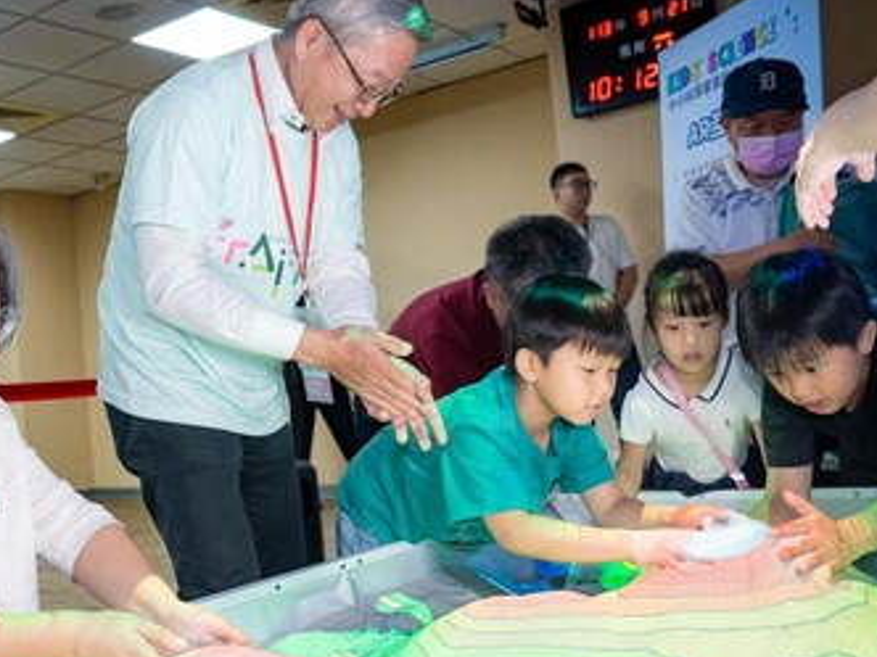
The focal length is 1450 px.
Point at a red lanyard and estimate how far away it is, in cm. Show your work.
Position in the image: (283, 186)
Edge pixels: (252, 54), (305, 288)
Apparent size = sqrt((305 - 252)**2 + (288 - 54)**2) = 240 px
True size ~ 44.6 cm
Depth = focal length * true size / apparent size = 1450 * 44.6 / 240 = 269.5 cm
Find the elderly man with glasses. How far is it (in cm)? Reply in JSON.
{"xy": [254, 273], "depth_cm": 258.7}
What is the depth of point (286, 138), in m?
2.622
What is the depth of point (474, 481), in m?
2.494
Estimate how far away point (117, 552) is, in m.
2.079
